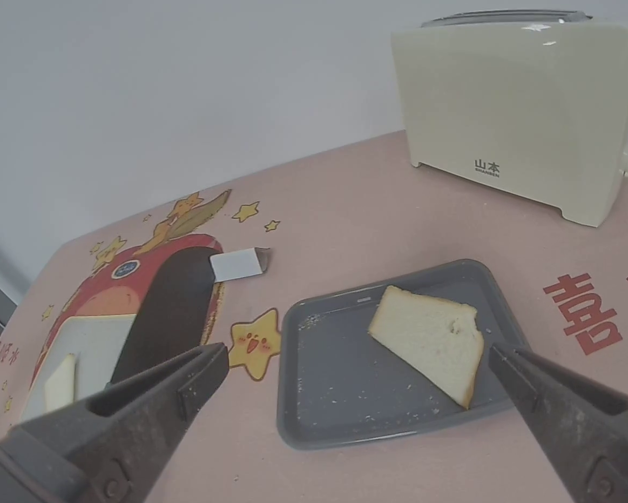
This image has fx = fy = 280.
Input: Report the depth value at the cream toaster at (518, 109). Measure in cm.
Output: About 16.0 cm.
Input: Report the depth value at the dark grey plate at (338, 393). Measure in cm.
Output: About 17.5 cm.
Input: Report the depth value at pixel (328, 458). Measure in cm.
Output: About 15.2 cm.
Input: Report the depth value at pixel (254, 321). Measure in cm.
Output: About 24.7 cm.
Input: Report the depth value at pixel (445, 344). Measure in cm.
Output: About 15.6 cm.
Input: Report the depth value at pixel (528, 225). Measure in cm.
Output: About 19.8 cm.
